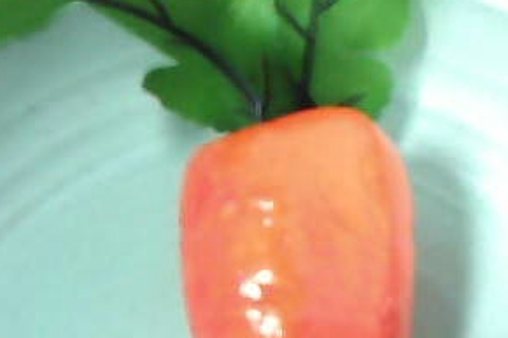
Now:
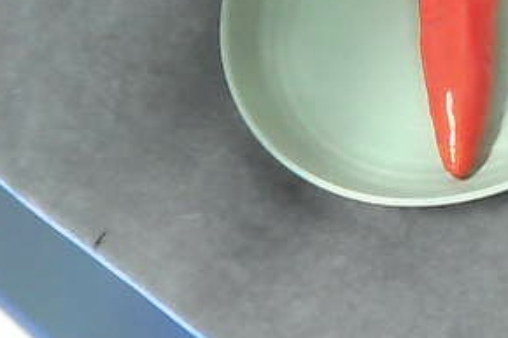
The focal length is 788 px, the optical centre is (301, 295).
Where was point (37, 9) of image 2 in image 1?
out of view
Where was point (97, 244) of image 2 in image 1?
out of view
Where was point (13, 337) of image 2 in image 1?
out of view
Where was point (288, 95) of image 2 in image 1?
out of view
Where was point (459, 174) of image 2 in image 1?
out of view
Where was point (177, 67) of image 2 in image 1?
out of view
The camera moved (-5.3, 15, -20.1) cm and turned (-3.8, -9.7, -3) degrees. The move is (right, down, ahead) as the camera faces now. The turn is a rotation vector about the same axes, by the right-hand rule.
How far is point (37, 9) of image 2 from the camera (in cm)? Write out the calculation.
In image 1: out of view, so can't triangulate
Depth ≈ 43.8 cm
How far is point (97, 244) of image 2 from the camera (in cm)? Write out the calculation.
In image 1: out of view, so can't triangulate
Depth ≈ 38.5 cm
